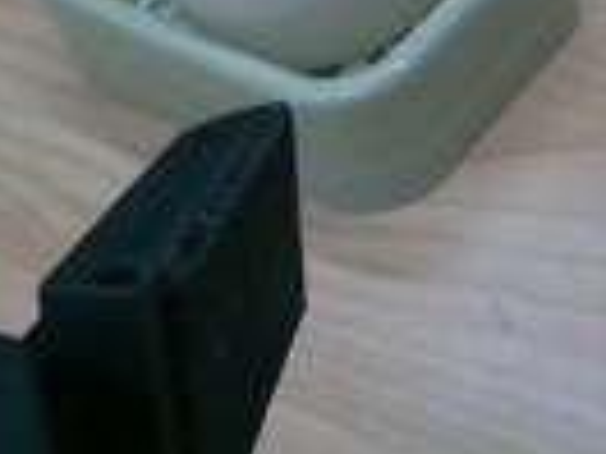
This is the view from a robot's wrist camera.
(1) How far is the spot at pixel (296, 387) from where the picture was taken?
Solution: 19.7 cm.
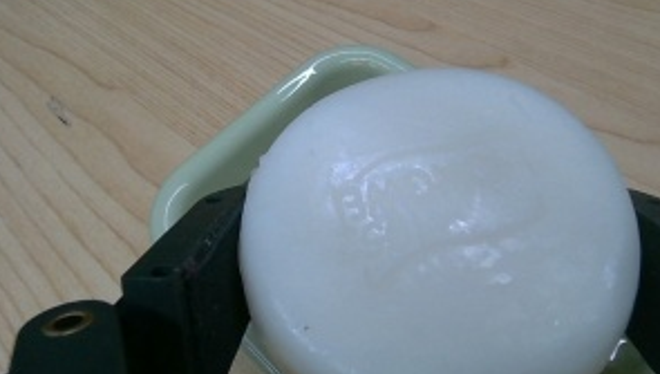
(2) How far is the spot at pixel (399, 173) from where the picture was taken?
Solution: 7.6 cm.
